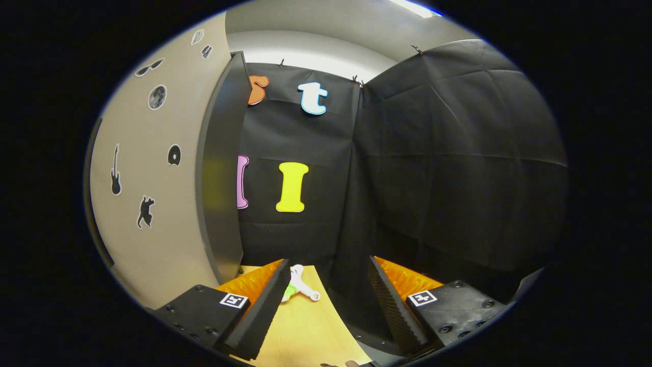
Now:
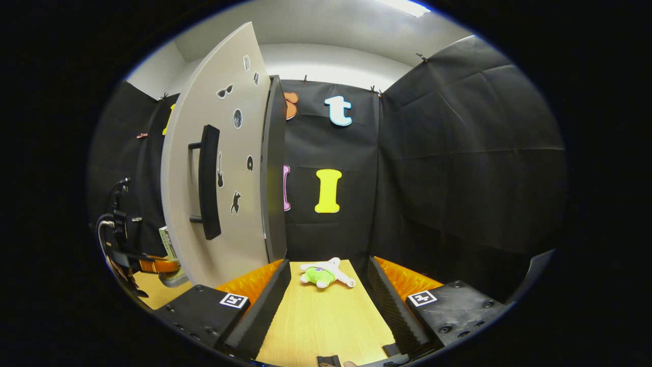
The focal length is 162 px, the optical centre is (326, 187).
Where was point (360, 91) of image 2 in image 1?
[341, 80]
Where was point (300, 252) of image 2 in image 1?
[261, 255]
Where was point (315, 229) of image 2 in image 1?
[276, 230]
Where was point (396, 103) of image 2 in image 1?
[377, 95]
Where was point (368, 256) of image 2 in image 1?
[335, 260]
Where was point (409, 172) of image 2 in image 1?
[386, 171]
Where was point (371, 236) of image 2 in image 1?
[339, 240]
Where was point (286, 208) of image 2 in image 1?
[242, 205]
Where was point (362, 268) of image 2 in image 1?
[330, 272]
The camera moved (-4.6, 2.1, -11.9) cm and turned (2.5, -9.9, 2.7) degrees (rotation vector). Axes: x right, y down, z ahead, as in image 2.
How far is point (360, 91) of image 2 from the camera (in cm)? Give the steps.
Match in image 1: (341, 80)
Lens distortion: too large to triangulate
Depth by eye ≈ 103.8 cm
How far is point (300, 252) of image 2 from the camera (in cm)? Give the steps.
Match in image 1: (261, 255)
Lens distortion: too large to triangulate
Depth by eye ≈ 97.8 cm
